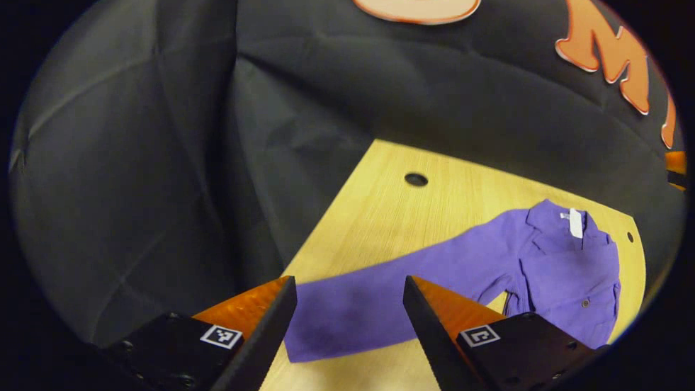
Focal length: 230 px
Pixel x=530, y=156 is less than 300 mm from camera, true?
No.

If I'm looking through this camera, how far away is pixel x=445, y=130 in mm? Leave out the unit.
545

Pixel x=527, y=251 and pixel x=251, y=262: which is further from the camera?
pixel x=251, y=262

